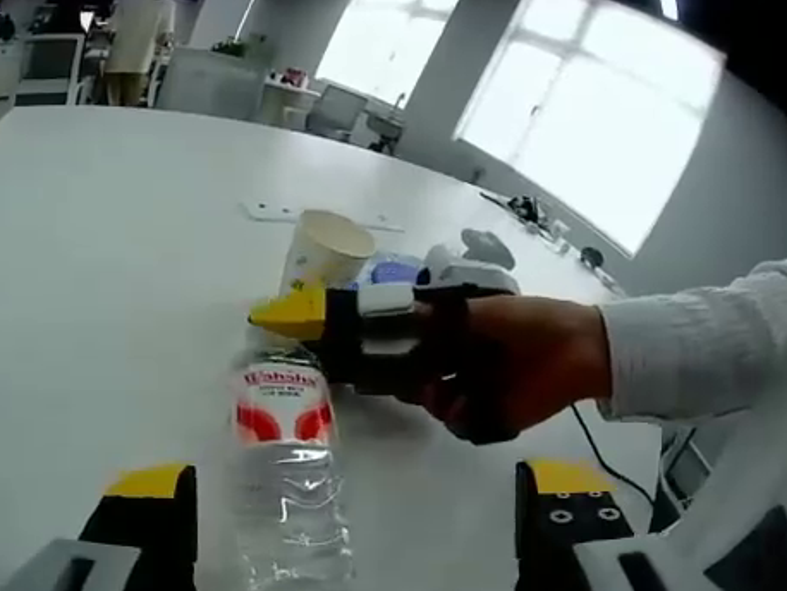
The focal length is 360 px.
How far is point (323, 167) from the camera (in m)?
0.748
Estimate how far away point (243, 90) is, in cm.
130.4
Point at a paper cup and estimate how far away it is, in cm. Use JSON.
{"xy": [332, 248], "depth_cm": 26.2}
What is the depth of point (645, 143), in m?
1.648
